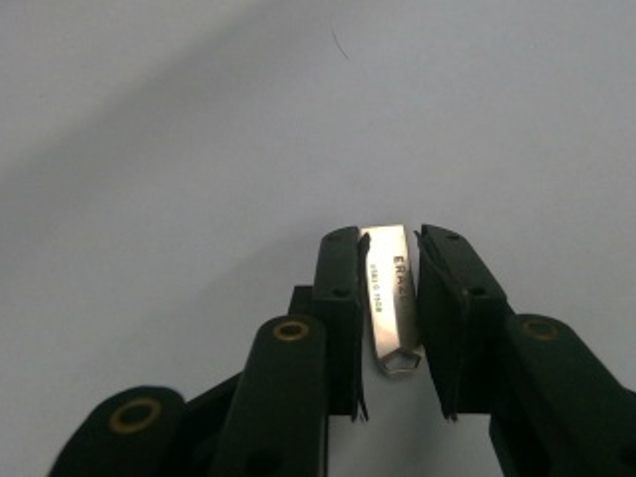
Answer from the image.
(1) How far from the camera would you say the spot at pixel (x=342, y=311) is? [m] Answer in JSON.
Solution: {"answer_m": 0.072}
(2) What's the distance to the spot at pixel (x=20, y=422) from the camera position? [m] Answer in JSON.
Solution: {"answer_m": 0.103}
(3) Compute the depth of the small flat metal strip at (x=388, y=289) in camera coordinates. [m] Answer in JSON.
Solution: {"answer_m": 0.093}
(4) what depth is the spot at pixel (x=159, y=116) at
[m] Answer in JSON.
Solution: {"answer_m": 0.130}
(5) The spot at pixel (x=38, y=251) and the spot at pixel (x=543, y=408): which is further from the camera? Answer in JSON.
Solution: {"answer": "spot at pixel (x=38, y=251)"}
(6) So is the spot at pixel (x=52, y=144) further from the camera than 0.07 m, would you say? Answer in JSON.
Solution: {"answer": true}
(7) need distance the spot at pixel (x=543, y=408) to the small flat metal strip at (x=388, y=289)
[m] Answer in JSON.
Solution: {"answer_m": 0.044}
